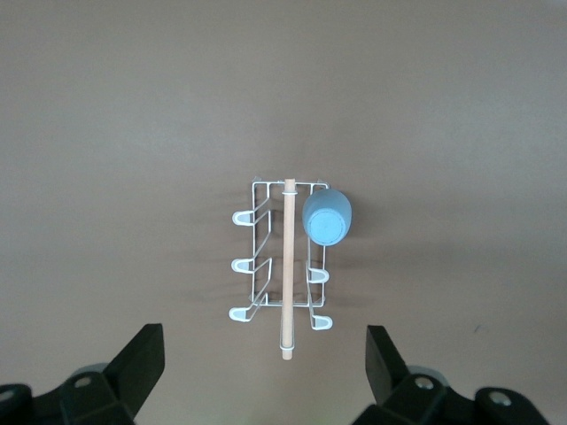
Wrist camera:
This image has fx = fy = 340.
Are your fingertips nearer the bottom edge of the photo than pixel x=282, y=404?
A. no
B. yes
A
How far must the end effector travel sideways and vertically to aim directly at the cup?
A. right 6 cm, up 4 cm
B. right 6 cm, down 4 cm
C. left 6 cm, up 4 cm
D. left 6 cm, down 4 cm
A
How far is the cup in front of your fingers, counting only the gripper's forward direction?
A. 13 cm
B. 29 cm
B
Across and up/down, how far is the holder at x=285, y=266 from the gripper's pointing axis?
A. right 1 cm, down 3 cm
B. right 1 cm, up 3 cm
A
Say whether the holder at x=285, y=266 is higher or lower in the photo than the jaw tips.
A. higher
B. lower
A
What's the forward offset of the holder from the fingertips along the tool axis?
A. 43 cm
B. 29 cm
B
